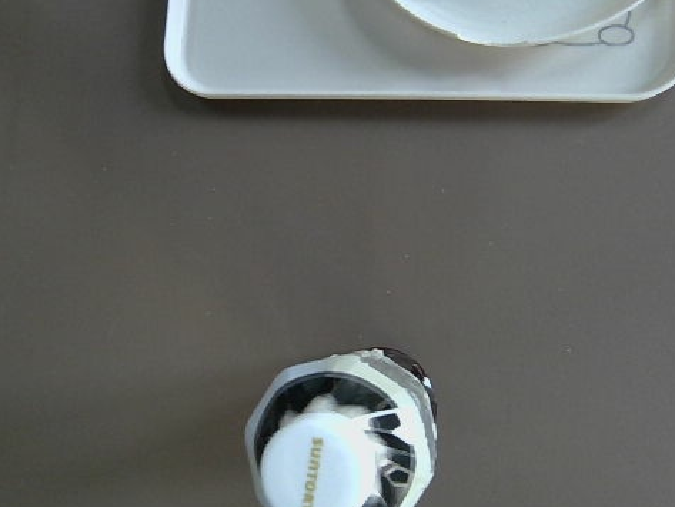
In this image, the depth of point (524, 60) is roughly 15.4 inches.
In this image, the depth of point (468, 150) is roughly 15.4 inches.
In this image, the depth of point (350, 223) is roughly 15.6 inches.
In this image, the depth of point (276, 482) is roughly 6.9 inches.
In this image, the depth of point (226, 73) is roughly 16.5 inches.
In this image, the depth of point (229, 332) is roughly 15.7 inches.
